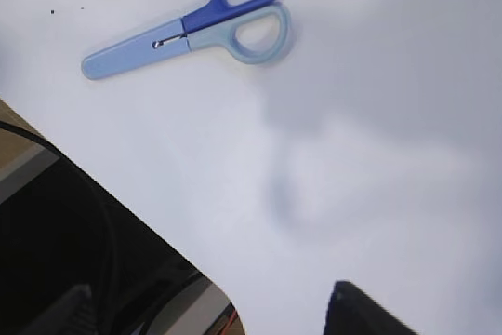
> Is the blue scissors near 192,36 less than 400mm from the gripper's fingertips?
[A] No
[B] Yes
B
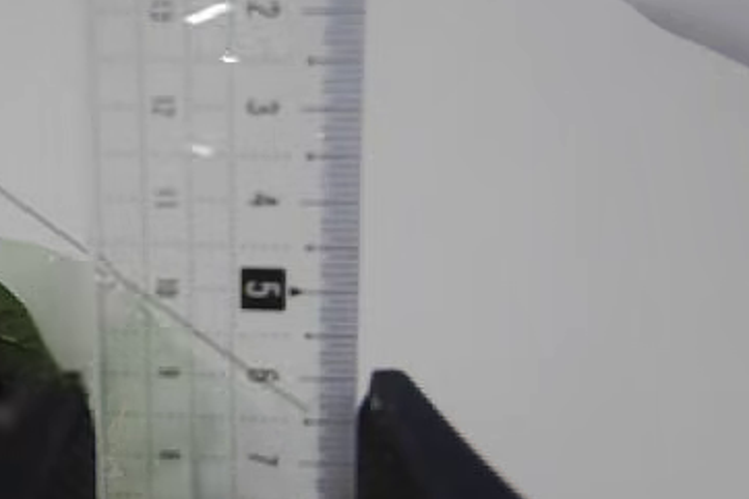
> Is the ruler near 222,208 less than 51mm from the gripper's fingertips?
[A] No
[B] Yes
B
